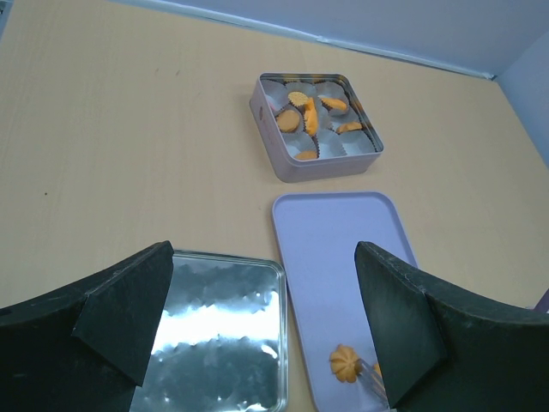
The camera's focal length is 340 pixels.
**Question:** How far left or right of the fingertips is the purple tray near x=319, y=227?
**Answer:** Right by 2.8 inches

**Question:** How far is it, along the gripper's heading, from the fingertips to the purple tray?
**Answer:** 8.6 inches

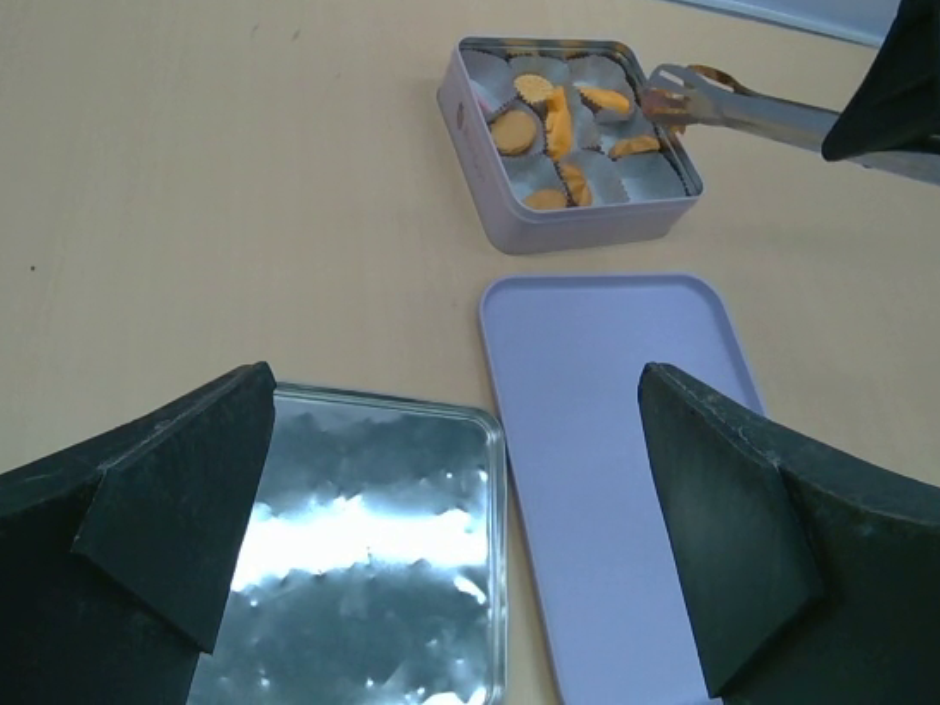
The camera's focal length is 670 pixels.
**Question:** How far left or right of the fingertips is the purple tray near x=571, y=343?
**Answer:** Right by 2.9 inches

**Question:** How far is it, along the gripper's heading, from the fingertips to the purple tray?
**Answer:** 8.5 inches

